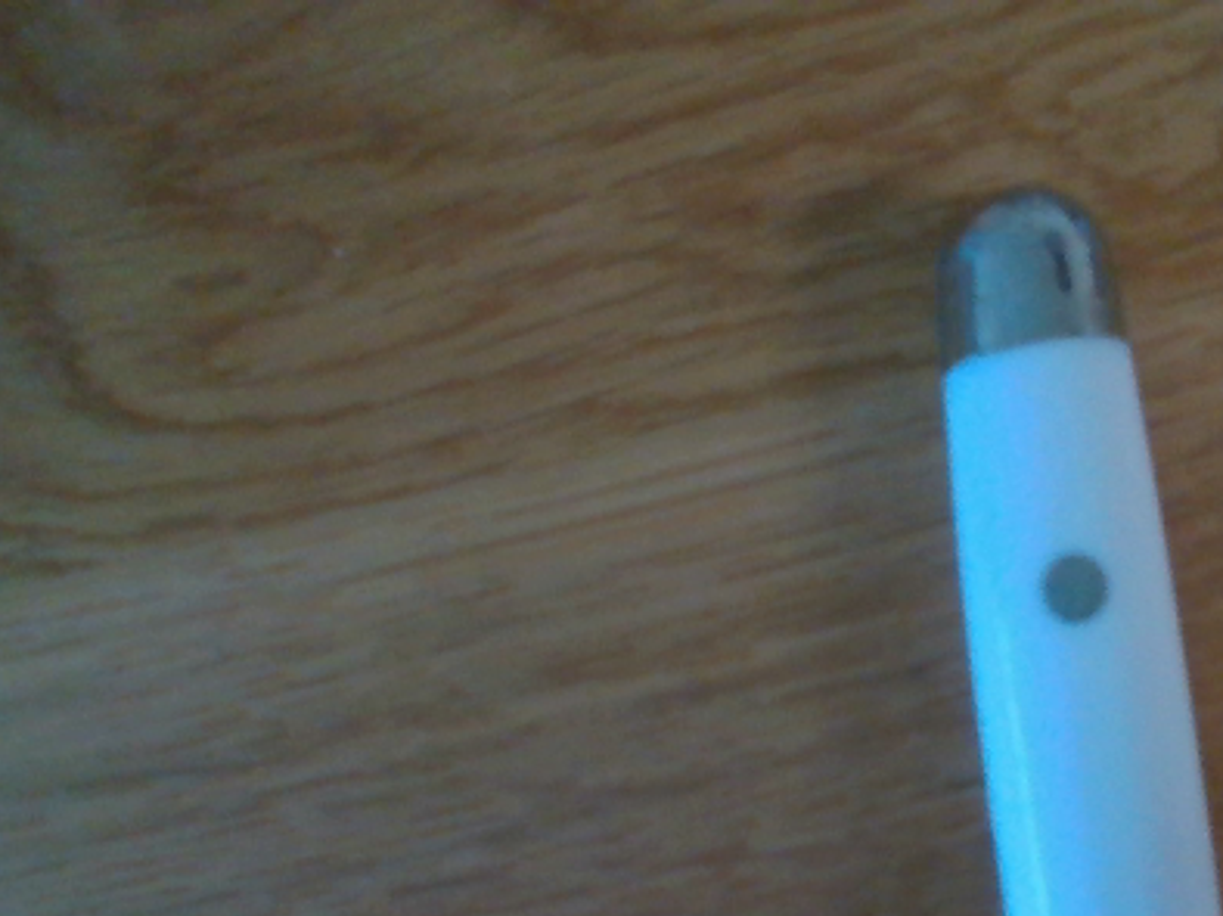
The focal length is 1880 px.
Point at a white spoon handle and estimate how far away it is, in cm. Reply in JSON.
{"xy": [1100, 902], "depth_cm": 13.7}
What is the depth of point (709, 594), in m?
0.155
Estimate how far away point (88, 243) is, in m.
0.162
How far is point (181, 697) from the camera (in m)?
0.156
